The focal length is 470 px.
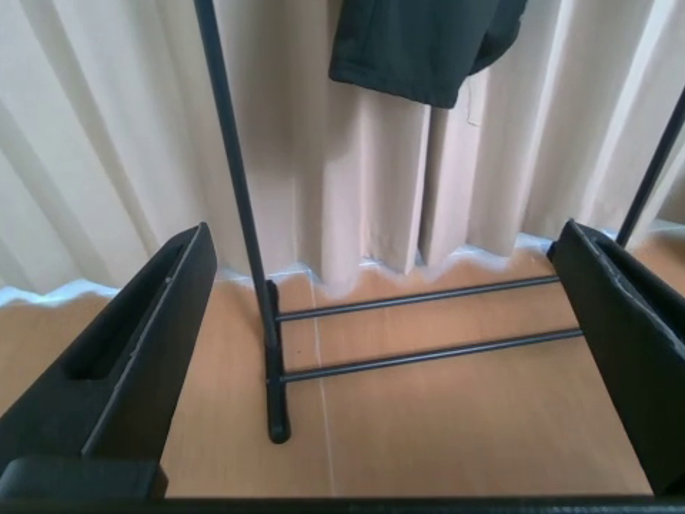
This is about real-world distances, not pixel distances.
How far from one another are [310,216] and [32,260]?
66.6 centimetres

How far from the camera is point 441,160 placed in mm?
964

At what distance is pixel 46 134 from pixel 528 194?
3.516ft

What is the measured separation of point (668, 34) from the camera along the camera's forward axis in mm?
936

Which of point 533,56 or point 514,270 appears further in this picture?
point 514,270

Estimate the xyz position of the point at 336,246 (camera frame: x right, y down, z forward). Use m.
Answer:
(-0.016, -0.025, 1.081)

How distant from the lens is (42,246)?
108.8cm

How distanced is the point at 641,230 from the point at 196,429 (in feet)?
3.941

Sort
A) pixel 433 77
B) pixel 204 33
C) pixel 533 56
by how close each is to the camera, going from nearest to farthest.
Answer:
pixel 433 77 → pixel 204 33 → pixel 533 56

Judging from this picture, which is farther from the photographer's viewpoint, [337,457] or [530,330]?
[530,330]

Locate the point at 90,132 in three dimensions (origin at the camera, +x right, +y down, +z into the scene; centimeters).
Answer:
(-48.2, -23.9, 89.9)

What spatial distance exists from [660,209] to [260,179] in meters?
1.072

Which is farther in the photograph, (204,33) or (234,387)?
(234,387)

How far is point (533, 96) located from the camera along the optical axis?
91.0cm

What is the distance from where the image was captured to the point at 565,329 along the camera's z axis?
104.9 centimetres

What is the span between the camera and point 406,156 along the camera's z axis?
38.12 inches

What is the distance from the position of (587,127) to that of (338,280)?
66.1 cm

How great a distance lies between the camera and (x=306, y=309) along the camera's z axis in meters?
1.144

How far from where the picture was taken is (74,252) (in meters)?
1.108

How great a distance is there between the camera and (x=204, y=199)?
1.060 m

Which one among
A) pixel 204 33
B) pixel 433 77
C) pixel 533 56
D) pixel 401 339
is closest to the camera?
pixel 433 77

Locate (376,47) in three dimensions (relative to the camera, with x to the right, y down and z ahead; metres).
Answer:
(0.030, -0.188, 0.418)

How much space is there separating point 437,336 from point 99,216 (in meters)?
0.797
